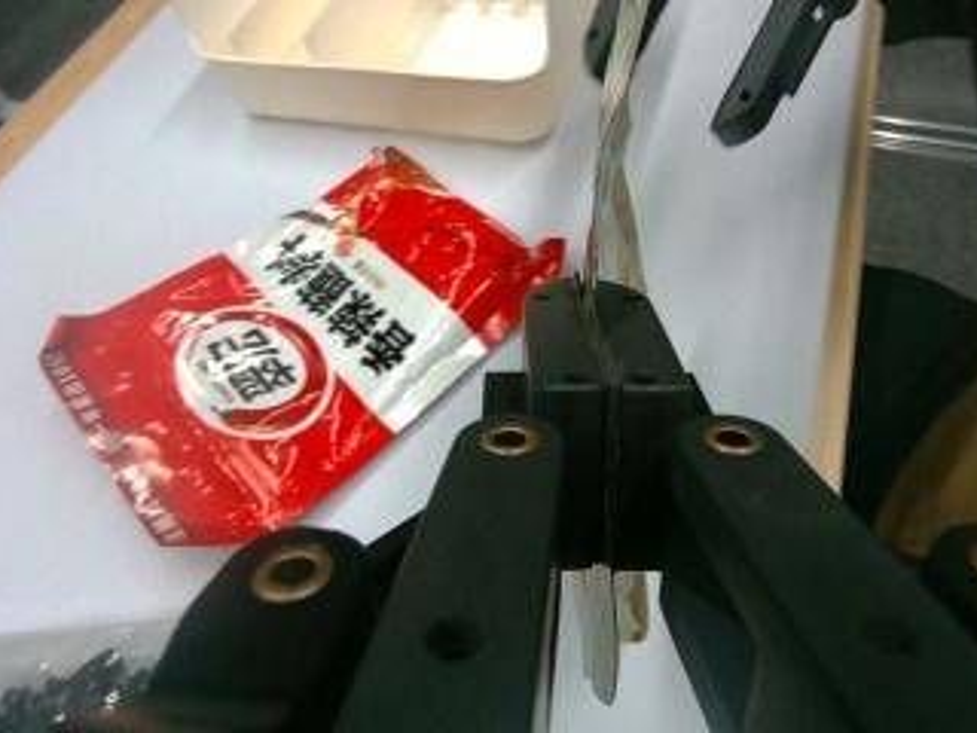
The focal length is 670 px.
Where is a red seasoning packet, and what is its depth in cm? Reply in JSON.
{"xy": [251, 374], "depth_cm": 31.5}
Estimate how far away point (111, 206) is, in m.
0.400
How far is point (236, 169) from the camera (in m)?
0.404
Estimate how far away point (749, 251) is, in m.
0.330
